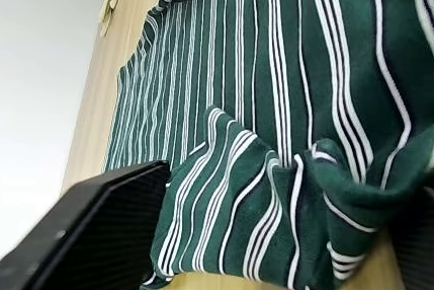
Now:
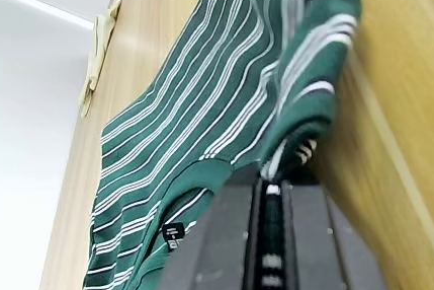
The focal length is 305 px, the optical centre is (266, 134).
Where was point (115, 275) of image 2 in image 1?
hidden
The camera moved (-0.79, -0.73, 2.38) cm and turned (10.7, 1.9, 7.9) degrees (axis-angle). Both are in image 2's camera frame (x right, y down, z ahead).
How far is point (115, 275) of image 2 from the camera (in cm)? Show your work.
Match in image 1: hidden, so can't triangulate
Depth ≈ 23.4 cm
